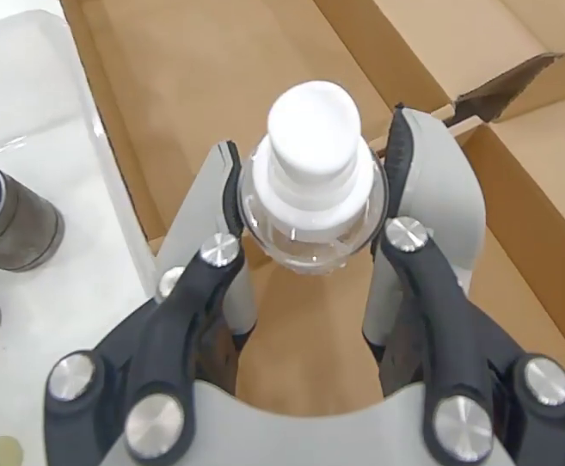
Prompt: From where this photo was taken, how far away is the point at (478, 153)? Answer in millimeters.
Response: 271 millimeters.

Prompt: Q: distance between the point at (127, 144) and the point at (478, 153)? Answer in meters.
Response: 0.253 meters.

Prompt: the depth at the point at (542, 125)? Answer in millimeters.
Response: 261 millimeters.

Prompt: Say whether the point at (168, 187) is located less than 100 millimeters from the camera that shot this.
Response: No.

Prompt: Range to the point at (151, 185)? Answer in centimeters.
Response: 31.3 centimeters.

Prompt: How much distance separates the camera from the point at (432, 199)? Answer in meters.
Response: 0.101 meters.

